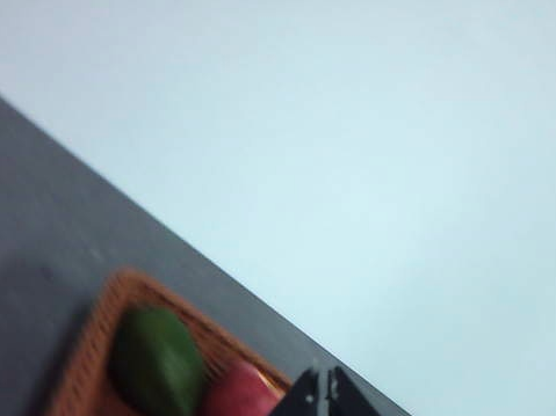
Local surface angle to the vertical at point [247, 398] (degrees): 36
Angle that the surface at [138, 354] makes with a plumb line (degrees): 9
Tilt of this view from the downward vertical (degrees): 81
